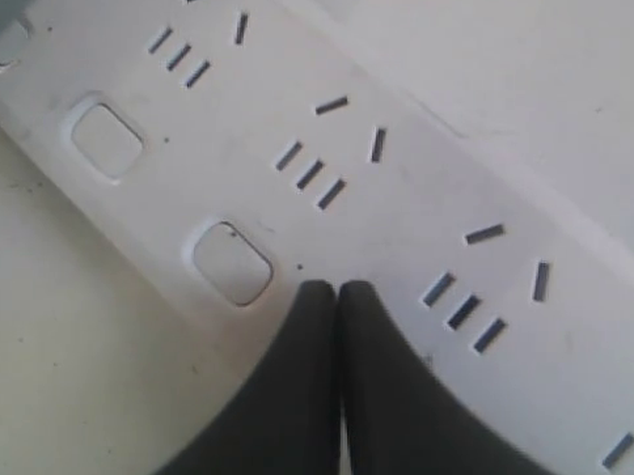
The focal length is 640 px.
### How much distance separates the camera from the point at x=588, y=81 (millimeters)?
approximately 153 mm

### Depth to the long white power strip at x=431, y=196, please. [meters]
approximately 0.130 m

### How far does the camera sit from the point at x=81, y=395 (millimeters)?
approximately 163 mm

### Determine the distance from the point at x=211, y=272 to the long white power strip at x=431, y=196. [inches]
approximately 1.9 in

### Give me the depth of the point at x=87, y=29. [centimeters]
approximately 14.8 cm

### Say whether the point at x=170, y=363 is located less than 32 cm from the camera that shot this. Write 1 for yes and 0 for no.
1

